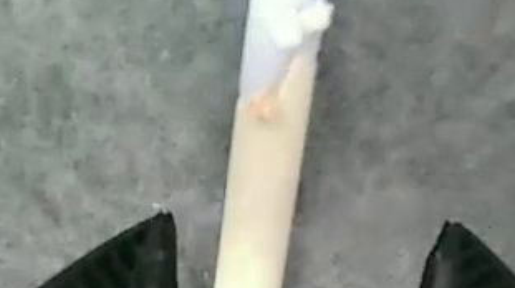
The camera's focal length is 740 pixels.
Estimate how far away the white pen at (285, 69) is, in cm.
12.0
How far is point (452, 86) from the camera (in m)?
0.130
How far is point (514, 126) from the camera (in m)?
0.133
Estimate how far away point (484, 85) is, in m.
0.130
